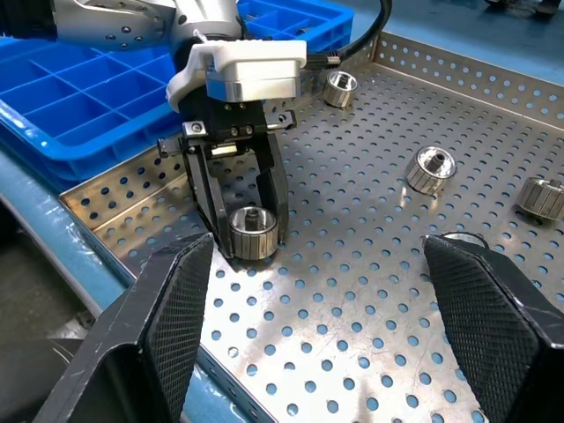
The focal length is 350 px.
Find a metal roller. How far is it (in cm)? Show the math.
Location: (541, 197)
Edges: (539, 216), (543, 180)
Apparent size = sqrt((543 - 539)^2 + (216 - 180)^2) = 36 px
Physical size: about 2.7 cm
Distance = focal length * physical size / apparent size = 350 * 2.7 / 36 = 26.3 cm
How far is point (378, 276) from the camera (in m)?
0.230
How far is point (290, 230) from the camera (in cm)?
25.4
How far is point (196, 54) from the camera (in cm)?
17.5
